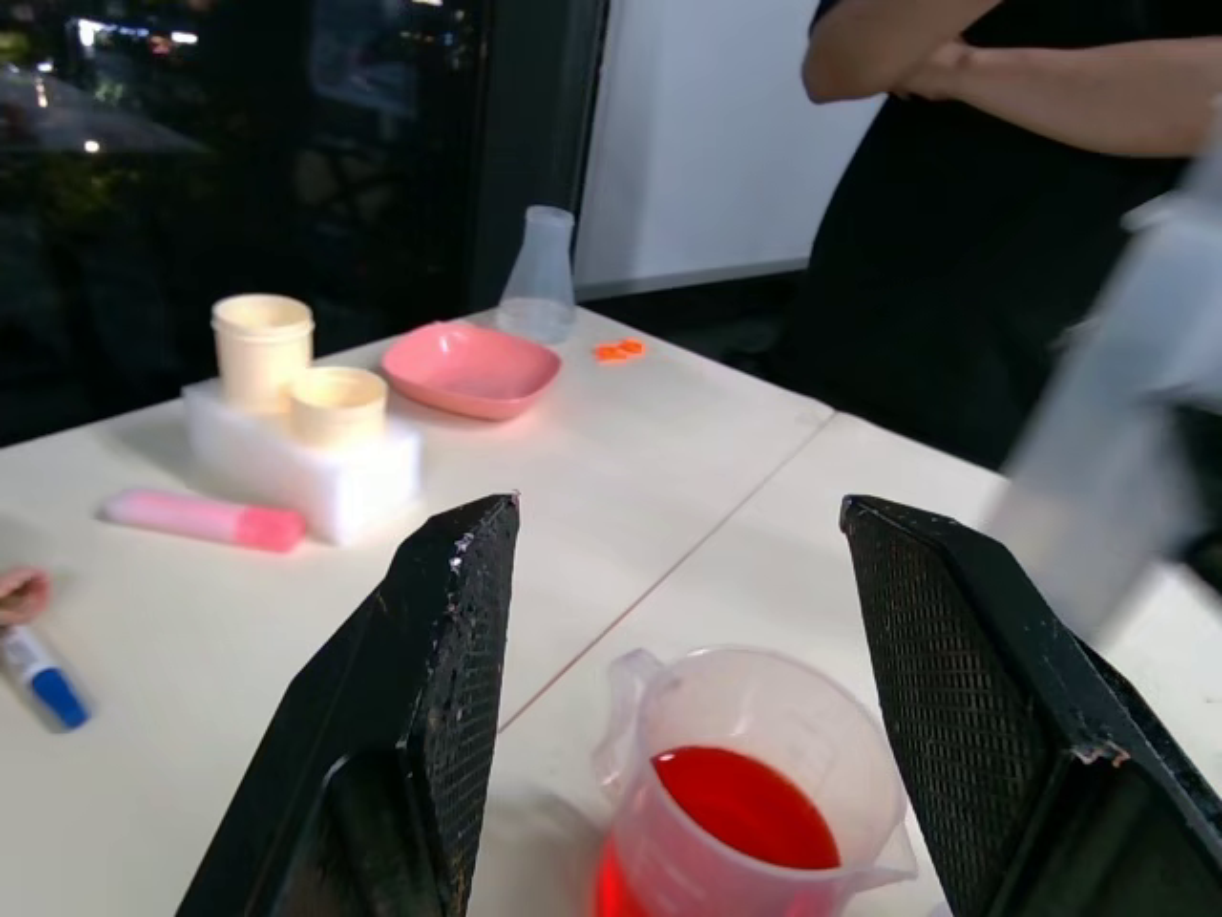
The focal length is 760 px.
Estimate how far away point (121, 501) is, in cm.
44.5
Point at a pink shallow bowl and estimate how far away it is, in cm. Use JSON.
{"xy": [466, 369], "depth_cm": 69.2}
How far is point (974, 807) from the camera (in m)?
0.068
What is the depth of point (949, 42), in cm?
70.6
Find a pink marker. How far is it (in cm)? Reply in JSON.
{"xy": [201, 520], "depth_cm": 44.4}
